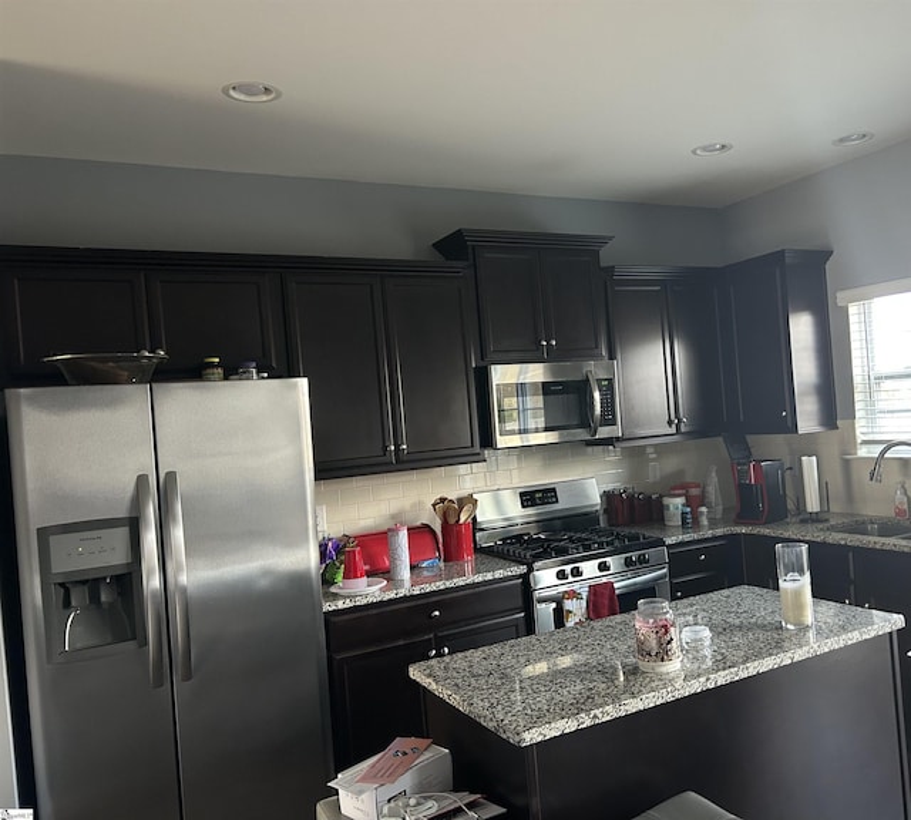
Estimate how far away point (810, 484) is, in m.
4.23
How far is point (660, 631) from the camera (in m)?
1.87
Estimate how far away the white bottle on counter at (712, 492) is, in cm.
474.6
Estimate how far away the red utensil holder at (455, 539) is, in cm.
383.2
